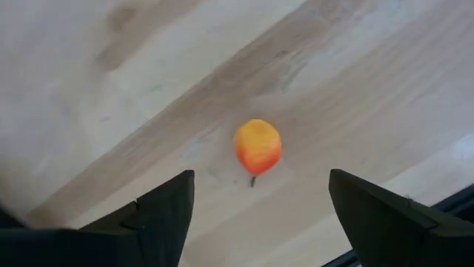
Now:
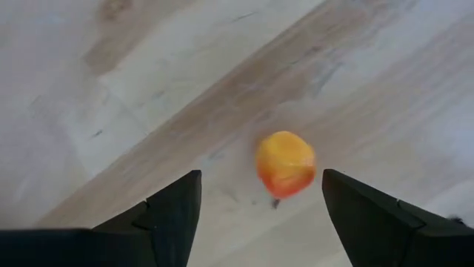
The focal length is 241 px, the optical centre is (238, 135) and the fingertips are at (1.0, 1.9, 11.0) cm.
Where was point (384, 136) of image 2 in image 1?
[344, 125]
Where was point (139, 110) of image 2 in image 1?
[139, 101]
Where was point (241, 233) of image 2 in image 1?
[224, 209]
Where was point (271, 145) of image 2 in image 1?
[247, 132]
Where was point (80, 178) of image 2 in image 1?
[89, 157]
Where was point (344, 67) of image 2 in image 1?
[307, 67]
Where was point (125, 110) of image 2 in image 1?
[128, 100]
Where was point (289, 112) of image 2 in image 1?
[262, 104]
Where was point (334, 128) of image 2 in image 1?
[301, 118]
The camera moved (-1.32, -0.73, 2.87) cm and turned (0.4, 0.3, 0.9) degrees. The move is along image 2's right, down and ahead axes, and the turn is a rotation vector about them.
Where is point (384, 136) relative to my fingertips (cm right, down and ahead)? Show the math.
Match in image 1: (344, 125)
Lens distortion: small
Without the rotation = (344, 125) rotated by (-0.4, -0.3, -0.9) degrees = (342, 125)
Shift in x = 342 - 384 = -42 px
Pixels from centre = 342 - 238 = 104 px
Depth = (focal length · move right - pixels from centre · move ahead) / shift = (241 · (-1.32) - 104 · 2.87) / (-42) = (-318.12 - 298.48) / (-42) = -616.6 / (-42) = 14.7 cm
Right of the camera = (x - centre x) · depth / focal length = (384 - 238) · 14.7 / 241 = 8.9 cm
Down from the camera = (y - centre y) · depth / focal length = (136 - 135) · 14.7 / 241 = 0.1 cm
Offset = (right, down, depth) - fingertips = (8.9, 0.1, 14.7) - (1.0, 1.9, 11.0) = (7.9, -1.8, 3.7) cm
Between the fingers? no
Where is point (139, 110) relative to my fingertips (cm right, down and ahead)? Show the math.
Match in image 1: (139, 101)
Lens distortion: small
Without the rotation = (139, 101) rotated by (-0.4, -0.3, -0.9) degrees = (137, 104)
Shift in y = 104 - 110 = -6 px, too small to triangulate
Estimated depth ≈ 13.3 cm
Right of the camera = (x - centre x) · depth / focal length = (139 - 238) · 13.3 / 241 = -5.5 cm
Down from the camera = (y - centre y) · depth / focal length = (110 - 135) · 13.3 / 241 = -1.4 cm
Offset = (right, down, depth) - fingertips = (-5.5, -1.4, 13.3) - (1.0, 1.9, 11.0) = (-6.5, -3.3, 2.3) cm
Between the fingers? no
